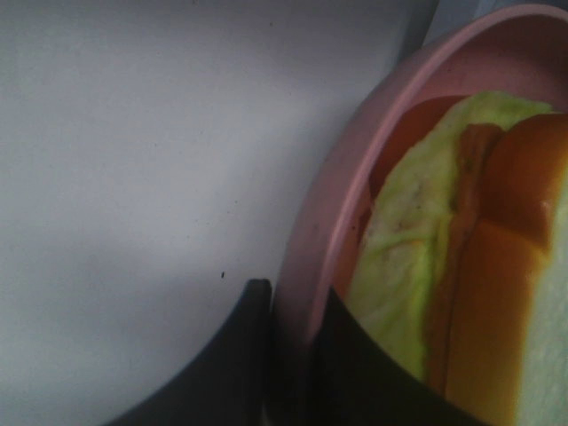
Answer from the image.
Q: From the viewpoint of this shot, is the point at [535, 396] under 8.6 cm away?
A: no
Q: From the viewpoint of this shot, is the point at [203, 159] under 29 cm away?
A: yes
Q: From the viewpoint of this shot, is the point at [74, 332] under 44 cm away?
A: yes
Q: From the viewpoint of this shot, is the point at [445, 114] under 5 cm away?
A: no
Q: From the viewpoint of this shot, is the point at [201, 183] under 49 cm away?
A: yes
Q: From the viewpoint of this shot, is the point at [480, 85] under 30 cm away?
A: yes
